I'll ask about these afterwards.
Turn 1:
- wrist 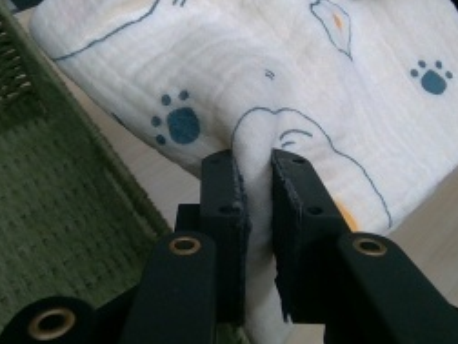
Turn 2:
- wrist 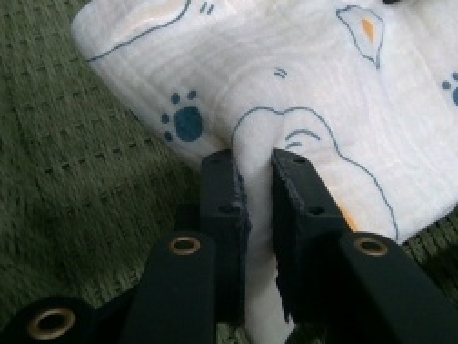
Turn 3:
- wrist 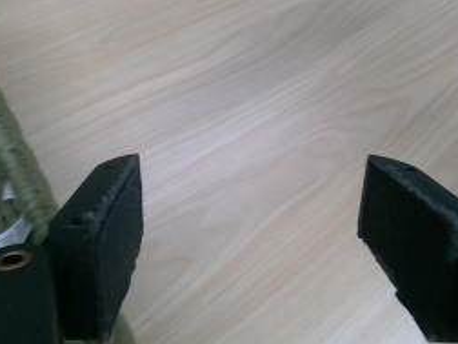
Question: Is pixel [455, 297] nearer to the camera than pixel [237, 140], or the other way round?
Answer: pixel [455, 297]

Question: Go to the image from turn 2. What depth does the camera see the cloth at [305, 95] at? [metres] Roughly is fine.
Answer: 0.10 m

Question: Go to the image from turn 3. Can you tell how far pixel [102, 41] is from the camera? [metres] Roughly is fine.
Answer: 0.31 m

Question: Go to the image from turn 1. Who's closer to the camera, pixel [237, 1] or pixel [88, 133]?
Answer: pixel [237, 1]

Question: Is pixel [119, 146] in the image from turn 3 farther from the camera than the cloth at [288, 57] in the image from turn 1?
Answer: yes

